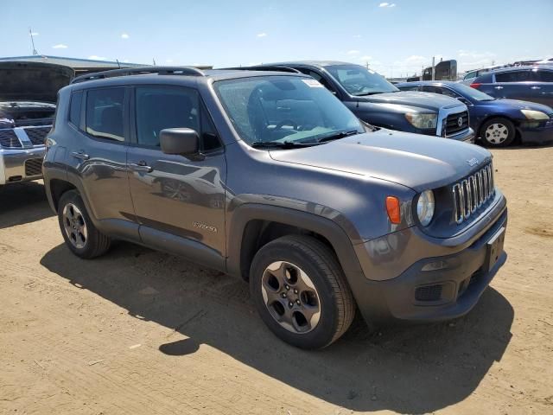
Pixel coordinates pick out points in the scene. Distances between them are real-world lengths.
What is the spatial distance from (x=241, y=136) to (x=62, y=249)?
10.4 feet

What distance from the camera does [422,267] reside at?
2.62 m

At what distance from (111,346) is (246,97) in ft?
6.77

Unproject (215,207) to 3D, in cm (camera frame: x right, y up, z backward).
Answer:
(-43, 0, -331)

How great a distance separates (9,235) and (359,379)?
5.09 m

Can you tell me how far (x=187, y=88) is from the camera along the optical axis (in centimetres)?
358

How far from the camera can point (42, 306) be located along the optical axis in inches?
157

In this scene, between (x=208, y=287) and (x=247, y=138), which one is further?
(x=208, y=287)

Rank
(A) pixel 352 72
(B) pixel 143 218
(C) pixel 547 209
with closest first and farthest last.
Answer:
(B) pixel 143 218 → (C) pixel 547 209 → (A) pixel 352 72

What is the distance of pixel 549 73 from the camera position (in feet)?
41.4

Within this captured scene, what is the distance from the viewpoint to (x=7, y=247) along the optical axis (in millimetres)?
5543

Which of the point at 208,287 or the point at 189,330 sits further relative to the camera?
the point at 208,287

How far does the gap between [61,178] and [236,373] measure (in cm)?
295

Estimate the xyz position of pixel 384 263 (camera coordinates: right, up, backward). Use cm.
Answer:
(61, -31, -263)

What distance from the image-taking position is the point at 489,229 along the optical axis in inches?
123

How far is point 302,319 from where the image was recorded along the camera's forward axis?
10.1 feet

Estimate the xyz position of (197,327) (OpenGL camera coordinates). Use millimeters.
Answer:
(-591, -895, -3508)

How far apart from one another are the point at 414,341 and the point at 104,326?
2.29m

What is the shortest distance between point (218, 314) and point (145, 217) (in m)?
1.03

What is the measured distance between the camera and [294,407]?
8.52ft

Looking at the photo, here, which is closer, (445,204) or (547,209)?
(445,204)

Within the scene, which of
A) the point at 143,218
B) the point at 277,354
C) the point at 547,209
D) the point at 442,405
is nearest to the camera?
the point at 442,405

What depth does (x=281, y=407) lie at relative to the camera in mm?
2611
